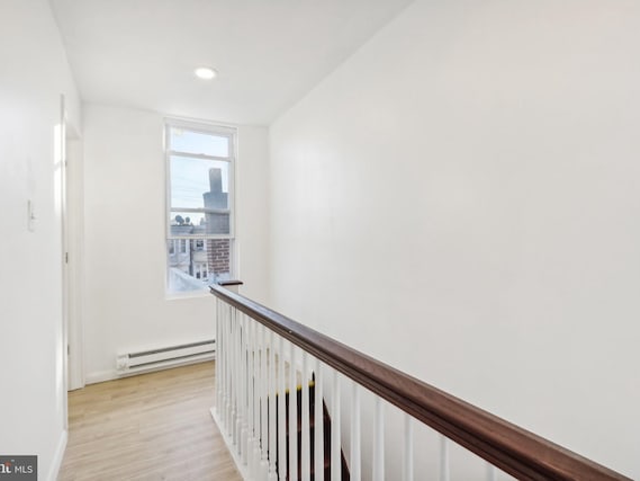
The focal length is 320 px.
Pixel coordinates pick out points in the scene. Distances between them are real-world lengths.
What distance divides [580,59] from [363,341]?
6.21 ft

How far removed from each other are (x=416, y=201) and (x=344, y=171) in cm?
79

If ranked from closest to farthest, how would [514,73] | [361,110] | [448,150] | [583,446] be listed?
[583,446] → [514,73] → [448,150] → [361,110]

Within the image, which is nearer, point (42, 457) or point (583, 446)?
point (583, 446)

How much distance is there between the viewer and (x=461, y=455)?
1554mm

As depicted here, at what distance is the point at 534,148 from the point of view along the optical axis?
128cm

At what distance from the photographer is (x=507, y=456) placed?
0.56 meters

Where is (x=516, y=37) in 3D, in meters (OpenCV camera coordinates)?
(0.82, -0.85, 1.34)

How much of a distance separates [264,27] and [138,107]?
6.06ft

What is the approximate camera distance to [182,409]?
8.26ft

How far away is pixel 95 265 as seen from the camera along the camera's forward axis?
9.99 ft

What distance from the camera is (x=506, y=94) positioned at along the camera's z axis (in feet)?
4.53

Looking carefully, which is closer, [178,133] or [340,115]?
[340,115]

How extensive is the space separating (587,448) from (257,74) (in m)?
2.94

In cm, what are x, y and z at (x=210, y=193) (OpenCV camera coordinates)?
(-127, -55, 371)

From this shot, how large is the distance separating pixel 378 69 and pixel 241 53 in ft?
3.26

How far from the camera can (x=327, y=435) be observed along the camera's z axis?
8.05ft

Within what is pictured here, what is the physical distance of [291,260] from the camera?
3.37 metres

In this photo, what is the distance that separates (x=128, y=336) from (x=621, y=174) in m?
3.77

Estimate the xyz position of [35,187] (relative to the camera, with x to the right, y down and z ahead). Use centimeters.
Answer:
(-131, -24, 147)

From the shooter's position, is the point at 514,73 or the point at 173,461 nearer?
the point at 514,73

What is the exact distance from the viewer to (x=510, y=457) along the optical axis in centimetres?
56

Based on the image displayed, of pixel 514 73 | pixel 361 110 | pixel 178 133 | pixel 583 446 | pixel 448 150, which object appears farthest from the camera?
pixel 178 133
